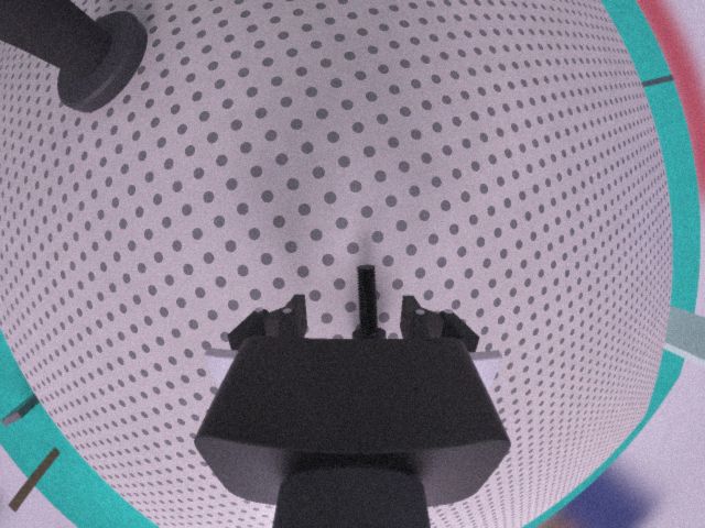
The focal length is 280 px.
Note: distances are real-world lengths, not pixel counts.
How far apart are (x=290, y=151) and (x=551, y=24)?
1.031 ft

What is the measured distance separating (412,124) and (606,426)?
0.589 m

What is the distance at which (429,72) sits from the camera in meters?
0.169

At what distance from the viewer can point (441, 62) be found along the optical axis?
0.553ft

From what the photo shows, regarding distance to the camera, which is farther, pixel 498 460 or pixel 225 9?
pixel 225 9

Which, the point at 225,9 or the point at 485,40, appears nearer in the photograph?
the point at 225,9

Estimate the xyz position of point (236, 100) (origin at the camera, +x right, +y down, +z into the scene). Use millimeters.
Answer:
(-77, -108, 155)

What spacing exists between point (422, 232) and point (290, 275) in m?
0.093

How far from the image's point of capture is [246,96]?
15.6 centimetres

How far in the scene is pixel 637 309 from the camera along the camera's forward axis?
258 mm

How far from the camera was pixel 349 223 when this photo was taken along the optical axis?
181 millimetres

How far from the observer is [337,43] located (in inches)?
6.17

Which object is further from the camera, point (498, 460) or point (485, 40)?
point (485, 40)

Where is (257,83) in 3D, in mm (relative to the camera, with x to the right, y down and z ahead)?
(-63, -121, 155)

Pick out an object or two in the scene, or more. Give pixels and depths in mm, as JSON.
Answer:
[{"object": "bolt", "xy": [368, 305], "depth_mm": 174}]

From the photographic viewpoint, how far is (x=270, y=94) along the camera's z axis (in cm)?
15.8

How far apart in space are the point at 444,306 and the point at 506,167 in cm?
11.9

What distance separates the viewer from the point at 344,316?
0.627 feet
